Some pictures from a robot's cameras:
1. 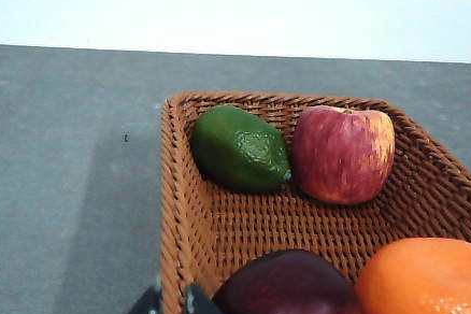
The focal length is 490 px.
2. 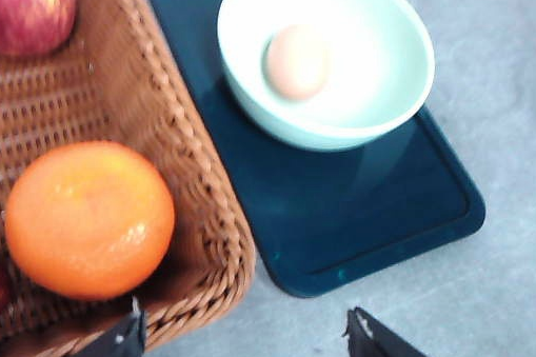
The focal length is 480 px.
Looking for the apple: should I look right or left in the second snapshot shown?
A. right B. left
B.
